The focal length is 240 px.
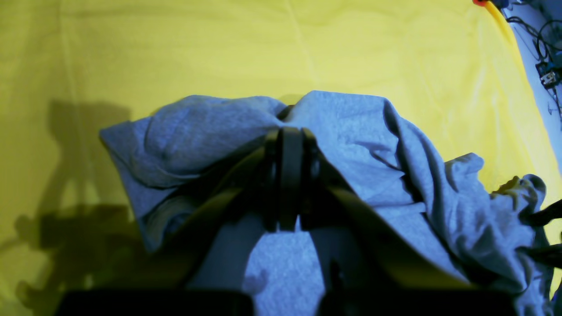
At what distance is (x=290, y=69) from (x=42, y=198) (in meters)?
0.229

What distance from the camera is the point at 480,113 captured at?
0.372m

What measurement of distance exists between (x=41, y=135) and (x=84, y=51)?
7.3 centimetres

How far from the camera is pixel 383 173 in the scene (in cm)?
23.7

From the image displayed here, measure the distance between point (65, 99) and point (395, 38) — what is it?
380 mm

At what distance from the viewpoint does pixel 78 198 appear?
6.38 inches

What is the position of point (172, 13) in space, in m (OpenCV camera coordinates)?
(-0.105, -0.137, 0.220)

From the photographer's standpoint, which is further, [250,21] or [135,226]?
[250,21]

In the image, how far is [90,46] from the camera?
0.187 metres

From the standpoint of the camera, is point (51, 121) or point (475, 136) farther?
point (475, 136)

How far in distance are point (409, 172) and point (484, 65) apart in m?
0.329

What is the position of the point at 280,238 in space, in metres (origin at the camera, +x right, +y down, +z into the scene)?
(-0.005, 0.066, 0.204)

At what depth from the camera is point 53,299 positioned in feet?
0.475

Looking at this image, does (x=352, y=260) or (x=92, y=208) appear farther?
(x=92, y=208)

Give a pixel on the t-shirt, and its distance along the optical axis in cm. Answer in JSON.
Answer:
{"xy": [372, 145], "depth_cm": 23.6}

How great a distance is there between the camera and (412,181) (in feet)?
0.820

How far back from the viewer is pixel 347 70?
286mm

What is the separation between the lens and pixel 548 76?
0.580 meters
